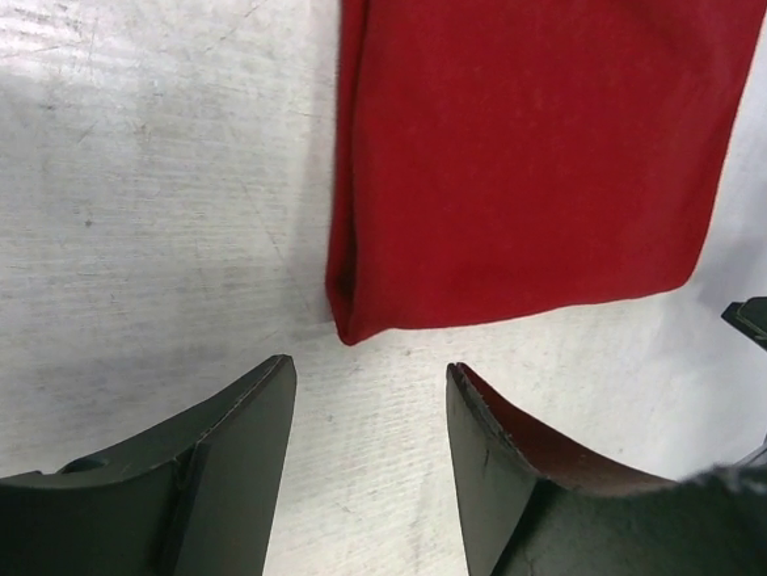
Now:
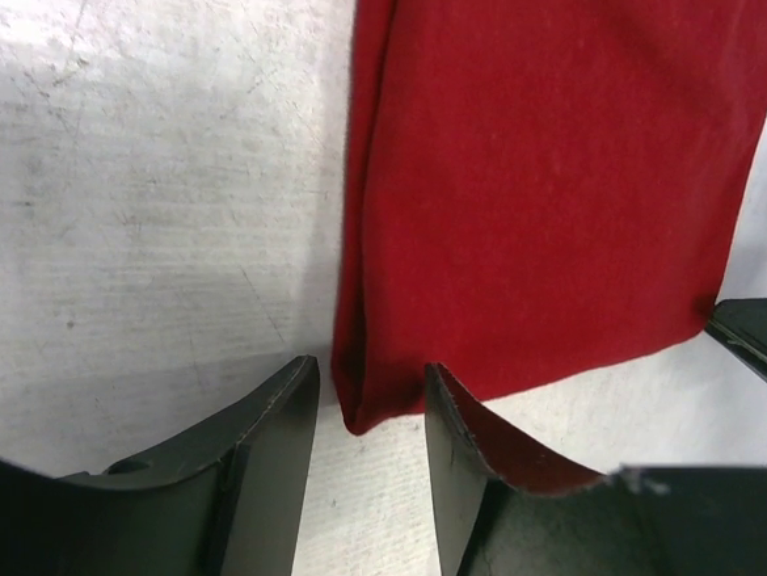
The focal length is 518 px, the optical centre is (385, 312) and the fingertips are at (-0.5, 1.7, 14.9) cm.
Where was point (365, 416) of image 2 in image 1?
[357, 327]
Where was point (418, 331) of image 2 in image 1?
[406, 252]
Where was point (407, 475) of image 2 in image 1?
[400, 398]
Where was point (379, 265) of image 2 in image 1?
[368, 187]
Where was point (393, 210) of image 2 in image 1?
[381, 135]
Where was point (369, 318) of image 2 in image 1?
[359, 236]
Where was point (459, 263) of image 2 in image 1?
[445, 189]
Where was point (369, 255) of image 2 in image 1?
[359, 178]
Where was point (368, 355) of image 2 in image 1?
[358, 272]
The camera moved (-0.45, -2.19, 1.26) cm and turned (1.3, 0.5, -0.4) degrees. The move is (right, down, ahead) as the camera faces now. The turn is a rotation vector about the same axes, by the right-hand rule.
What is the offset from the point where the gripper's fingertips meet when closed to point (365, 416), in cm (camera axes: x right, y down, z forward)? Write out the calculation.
Same point in image 1: (357, 327)
Lens distortion: small
Without the rotation = (357, 327) rotated by (-1.3, -0.5, 0.4) degrees = (352, 339)
Disparity in y = 339 - 416 = -77 px
Pixels from centre = 339 - 312 = 27 px
Depth = (focal length · move down - pixels from centre · move ahead) / disparity = (518 · (-2.19) - 27 · 1.26) / (-77) = (-1134.42 - 34.02) / (-77) = -1168.44 / (-77) = 15.2 cm
Right of the camera = (x - centre x) · depth / focal length = (365 - 385) · 15.2 / 518 = -0.6 cm
Down from the camera = (y - centre y) · depth / focal length = (416 - 312) · 15.2 / 518 = 3.1 cm
Offset = (right, down, depth) - fingertips = (-0.6, 3.1, 15.2) - (-0.5, 1.7, 14.9) = (-0.1, 1.4, 0.3) cm
Would the fingertips close on that exact spot? yes
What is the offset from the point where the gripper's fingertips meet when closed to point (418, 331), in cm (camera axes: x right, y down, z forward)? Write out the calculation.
Same point in image 1: (406, 252)
Lens distortion: small
Without the rotation = (406, 252) rotated by (-1.3, -0.5, 0.4) degrees = (402, 264)
Disparity in y = 264 - 331 = -67 px
Pixels from centre = 264 - 312 = -48 px
Depth = (focal length · move down - pixels from centre · move ahead) / disparity = (518 · (-2.19) - (-48) · 1.26) / (-67) = (-1134.42 - (-60.48)) / (-67) = -1073.94 / (-67) = 16.0 cm
Right of the camera = (x - centre x) · depth / focal length = (418 - 385) · 16.0 / 518 = 1.0 cm
Down from the camera = (y - centre y) · depth / focal length = (331 - 312) · 16.0 / 518 = 0.6 cm
Offset = (right, down, depth) - fingertips = (1.0, 0.6, 16.0) - (-0.5, 1.7, 14.9) = (1.5, -1.1, 1.1) cm
Would the fingertips close on that exact spot? no
